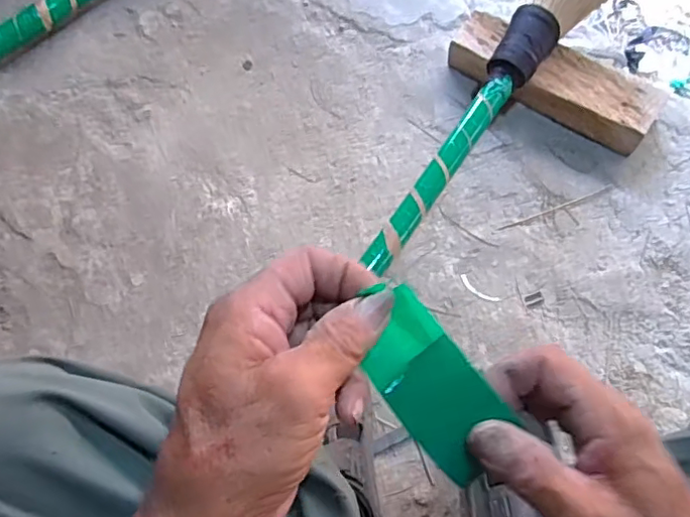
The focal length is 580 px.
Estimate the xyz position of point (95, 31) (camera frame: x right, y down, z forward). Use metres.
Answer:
(-0.414, -0.377, 0.999)

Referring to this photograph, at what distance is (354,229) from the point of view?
32.54 inches

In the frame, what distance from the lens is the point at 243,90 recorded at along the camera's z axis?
3.058ft

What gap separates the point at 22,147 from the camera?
0.911 metres

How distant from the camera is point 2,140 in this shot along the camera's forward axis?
0.919 metres

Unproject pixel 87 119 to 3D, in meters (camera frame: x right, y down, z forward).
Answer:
(-0.397, -0.215, 0.927)

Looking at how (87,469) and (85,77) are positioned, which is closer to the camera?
(87,469)

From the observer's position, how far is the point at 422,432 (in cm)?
28.2

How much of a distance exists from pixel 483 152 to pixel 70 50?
69.4 cm

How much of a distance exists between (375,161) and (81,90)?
486 mm

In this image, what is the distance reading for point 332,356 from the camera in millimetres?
237

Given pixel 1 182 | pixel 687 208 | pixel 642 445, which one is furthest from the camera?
pixel 1 182

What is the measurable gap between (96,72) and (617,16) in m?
1.131

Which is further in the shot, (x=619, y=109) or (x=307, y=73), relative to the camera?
(x=307, y=73)

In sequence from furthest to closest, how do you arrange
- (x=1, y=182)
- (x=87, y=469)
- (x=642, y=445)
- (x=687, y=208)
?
(x=1, y=182) → (x=687, y=208) → (x=87, y=469) → (x=642, y=445)

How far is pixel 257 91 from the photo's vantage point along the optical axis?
3.050 feet

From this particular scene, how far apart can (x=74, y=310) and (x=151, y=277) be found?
0.107 meters

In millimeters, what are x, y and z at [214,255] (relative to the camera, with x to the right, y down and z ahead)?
(-181, -4, 822)

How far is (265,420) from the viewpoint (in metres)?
0.216

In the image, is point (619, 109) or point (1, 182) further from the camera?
point (1, 182)

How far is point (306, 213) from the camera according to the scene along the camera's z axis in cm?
84.2

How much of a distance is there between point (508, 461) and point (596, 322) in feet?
1.793

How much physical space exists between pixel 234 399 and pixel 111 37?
94.3cm
